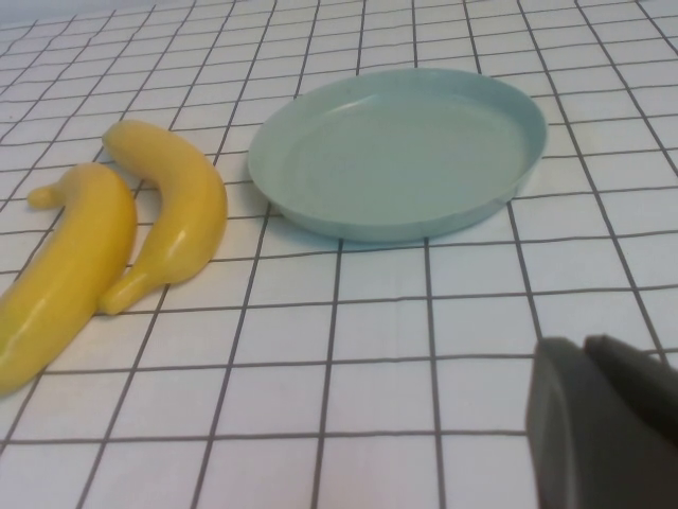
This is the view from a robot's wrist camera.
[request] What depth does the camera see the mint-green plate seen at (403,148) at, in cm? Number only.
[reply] 47.2
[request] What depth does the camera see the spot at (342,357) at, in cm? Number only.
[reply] 32.5
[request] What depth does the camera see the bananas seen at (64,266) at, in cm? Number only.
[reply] 35.6
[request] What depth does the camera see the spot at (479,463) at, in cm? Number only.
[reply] 26.8
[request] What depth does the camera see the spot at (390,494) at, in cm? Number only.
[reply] 26.3
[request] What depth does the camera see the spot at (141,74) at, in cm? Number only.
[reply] 67.9
